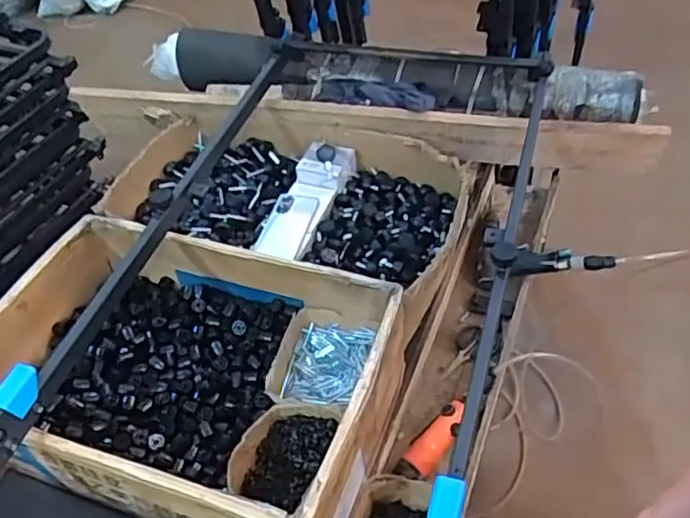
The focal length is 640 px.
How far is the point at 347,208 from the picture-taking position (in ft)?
3.660

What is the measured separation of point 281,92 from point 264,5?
217mm

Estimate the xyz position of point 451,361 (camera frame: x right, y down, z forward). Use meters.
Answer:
(0.166, 0.159, 1.000)

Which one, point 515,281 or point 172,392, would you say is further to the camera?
point 515,281

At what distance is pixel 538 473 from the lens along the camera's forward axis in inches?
57.63

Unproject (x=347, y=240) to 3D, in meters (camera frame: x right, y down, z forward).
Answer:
(0.004, -0.032, 1.072)

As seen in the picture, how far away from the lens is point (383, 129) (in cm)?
112.4

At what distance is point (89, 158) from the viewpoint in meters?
1.974

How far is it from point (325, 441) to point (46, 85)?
153.5cm

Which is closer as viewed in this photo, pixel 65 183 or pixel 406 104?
pixel 406 104

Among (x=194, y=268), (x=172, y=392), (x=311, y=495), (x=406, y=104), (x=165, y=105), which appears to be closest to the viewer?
(x=311, y=495)

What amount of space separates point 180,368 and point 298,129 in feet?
1.626

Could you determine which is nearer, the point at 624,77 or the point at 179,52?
the point at 624,77

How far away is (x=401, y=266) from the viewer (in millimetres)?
1024

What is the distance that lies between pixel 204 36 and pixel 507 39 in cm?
60.2

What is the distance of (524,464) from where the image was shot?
1.478 metres

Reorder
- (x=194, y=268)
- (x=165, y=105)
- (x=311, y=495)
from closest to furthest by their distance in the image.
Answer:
(x=311, y=495), (x=194, y=268), (x=165, y=105)

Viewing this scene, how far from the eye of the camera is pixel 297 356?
37.10 inches

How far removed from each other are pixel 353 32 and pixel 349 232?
2.543 feet

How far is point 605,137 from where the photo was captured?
1036 millimetres

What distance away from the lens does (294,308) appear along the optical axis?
95.4 cm

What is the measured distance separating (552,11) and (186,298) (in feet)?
2.702

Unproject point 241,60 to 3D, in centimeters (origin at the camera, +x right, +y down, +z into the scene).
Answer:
(-21.2, -40.8, 132.0)
